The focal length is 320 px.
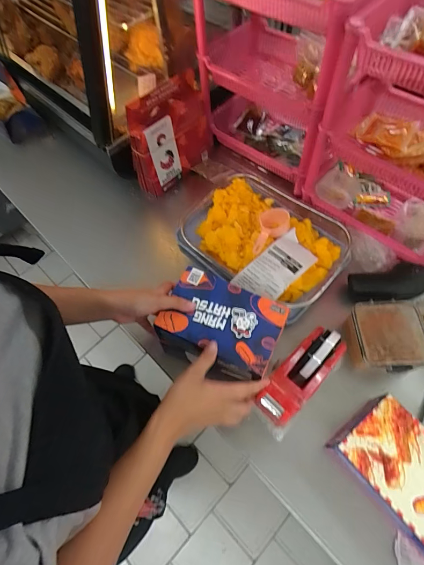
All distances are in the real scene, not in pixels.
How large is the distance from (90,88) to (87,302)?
0.396 m

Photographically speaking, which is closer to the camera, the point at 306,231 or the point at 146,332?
the point at 146,332

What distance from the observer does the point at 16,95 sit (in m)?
0.859

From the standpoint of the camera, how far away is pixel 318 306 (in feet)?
1.986

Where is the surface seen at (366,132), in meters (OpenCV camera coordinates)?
(0.282, -0.274, 0.578)

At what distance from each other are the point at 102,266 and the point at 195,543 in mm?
1038

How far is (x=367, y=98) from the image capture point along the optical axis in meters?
0.597

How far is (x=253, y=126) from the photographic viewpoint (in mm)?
783

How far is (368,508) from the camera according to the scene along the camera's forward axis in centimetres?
44.7

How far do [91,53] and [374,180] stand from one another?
0.609 metres

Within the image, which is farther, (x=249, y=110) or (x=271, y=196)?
(x=249, y=110)

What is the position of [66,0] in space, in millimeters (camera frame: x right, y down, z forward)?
(-316, -612, 686)

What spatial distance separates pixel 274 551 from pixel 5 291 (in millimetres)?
1300

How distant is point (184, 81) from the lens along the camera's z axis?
2.096ft

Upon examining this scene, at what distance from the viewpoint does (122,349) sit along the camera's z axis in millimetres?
1414

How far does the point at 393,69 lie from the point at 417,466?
20.38 inches

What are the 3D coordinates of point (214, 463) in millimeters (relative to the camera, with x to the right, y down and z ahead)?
(9, 691, 1203)

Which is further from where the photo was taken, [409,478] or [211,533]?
[211,533]

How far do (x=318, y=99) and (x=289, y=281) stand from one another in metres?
0.306

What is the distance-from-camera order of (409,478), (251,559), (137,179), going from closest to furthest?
(409,478), (137,179), (251,559)

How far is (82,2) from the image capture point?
1.501 feet

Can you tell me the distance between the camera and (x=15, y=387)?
23.1 centimetres

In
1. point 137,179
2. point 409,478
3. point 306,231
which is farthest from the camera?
point 137,179
